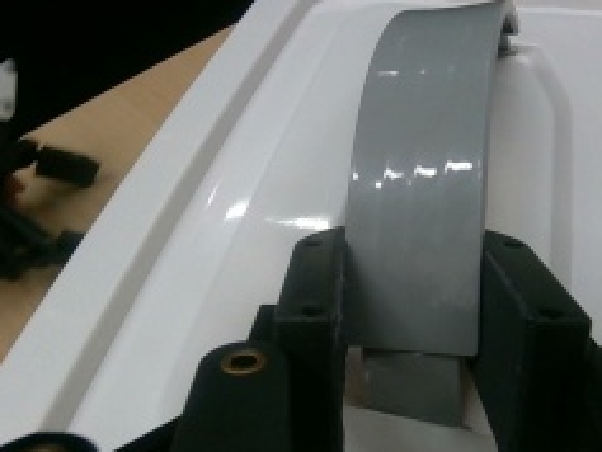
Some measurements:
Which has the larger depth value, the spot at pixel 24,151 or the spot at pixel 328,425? The spot at pixel 24,151, I'd say.
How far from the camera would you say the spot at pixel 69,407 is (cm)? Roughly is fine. Somewhere near 10 cm.
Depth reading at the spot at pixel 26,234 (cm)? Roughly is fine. It's 33 cm away.
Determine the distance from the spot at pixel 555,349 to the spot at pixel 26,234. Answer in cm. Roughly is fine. About 33 cm, straight-line.
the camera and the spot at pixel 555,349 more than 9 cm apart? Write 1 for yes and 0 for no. 0
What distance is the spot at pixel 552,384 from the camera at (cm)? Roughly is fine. 7 cm.
